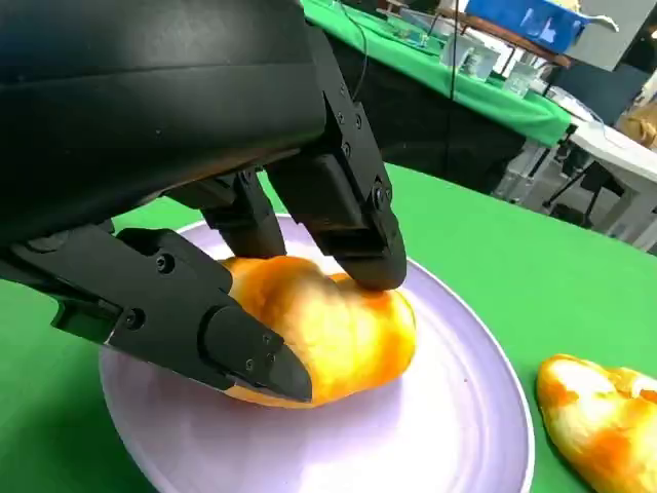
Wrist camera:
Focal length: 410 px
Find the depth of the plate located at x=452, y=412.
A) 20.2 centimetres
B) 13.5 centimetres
A
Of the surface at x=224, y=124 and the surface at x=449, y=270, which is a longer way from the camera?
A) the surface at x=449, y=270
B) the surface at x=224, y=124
A
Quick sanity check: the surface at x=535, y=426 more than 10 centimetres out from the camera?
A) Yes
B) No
A
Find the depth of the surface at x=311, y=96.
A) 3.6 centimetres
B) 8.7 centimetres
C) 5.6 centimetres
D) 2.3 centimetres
B
